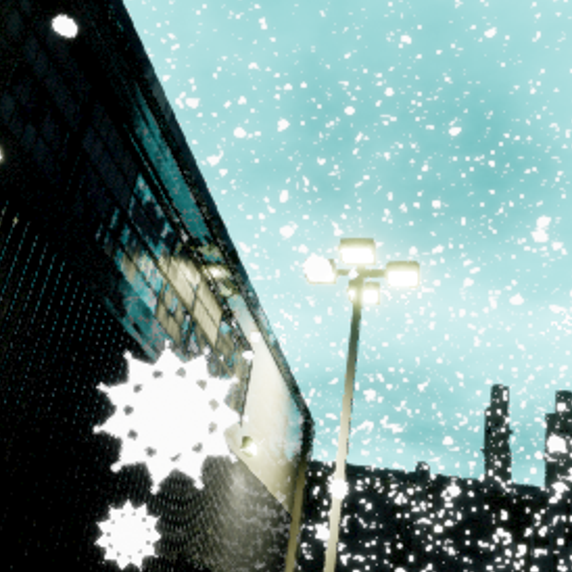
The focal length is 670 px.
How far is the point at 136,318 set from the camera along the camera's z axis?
774 centimetres

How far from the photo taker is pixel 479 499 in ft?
172

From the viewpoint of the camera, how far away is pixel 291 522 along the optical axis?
17042 mm

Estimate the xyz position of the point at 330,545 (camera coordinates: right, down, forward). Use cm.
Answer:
(77, 469, 1206)

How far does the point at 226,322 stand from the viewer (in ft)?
38.1

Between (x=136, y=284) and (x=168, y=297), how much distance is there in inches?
39.7

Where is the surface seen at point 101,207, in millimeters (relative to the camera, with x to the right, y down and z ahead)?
(-2019, -840, 7112)

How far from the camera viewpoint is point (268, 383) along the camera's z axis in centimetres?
1411

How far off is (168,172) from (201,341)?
301 cm

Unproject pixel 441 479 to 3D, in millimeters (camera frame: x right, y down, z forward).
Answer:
(11830, 15001, 52583)

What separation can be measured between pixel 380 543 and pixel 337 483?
169 ft

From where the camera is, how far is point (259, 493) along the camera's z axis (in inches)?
542

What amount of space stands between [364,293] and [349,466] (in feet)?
136

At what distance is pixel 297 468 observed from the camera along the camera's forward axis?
17.6 meters

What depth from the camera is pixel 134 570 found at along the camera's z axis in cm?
794

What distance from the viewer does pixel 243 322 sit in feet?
39.7
